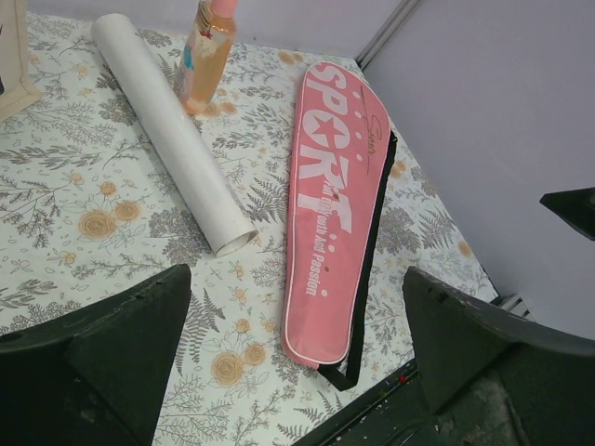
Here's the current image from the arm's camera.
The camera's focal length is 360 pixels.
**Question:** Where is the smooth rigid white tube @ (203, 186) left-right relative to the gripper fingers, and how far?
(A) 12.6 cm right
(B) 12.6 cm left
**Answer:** B

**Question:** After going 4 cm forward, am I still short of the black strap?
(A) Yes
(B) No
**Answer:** A

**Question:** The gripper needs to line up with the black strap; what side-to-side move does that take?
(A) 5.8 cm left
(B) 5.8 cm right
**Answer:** B

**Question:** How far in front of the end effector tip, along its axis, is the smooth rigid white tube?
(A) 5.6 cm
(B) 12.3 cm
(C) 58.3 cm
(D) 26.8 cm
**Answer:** D

